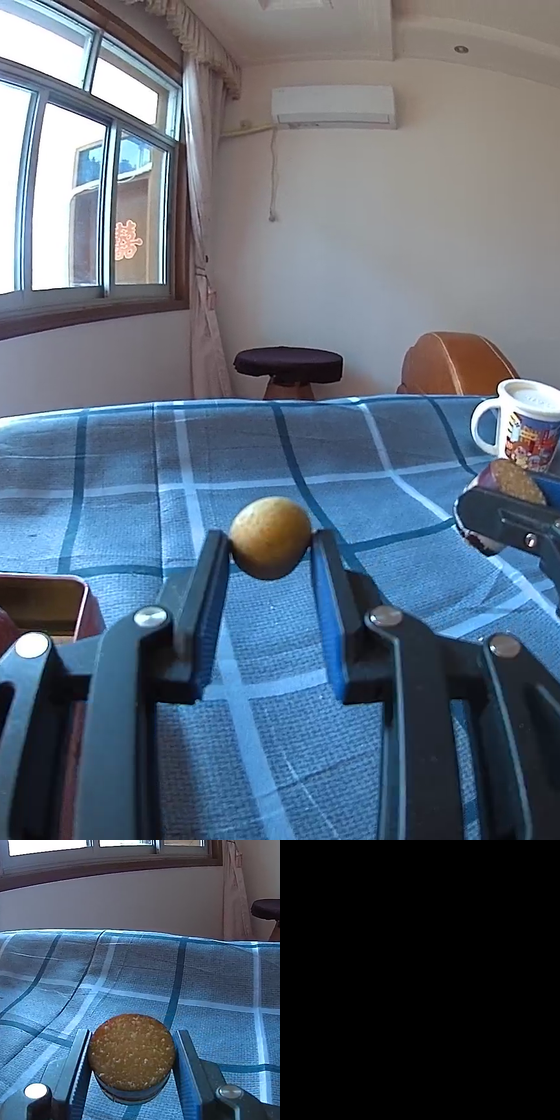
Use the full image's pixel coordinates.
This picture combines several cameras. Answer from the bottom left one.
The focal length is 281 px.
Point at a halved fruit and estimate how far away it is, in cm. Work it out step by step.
Pixel: (131, 1056)
Opposite edges: (88, 1058), (174, 1058)
Apparent size = 174 - 88 = 86 px
Physical size ≈ 3.3 cm
Distance = focal length * physical size / apparent size = 281 * 3.3 / 86 = 10.8 cm
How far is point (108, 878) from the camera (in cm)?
151.7
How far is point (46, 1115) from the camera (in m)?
0.071
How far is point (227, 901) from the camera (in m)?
2.271
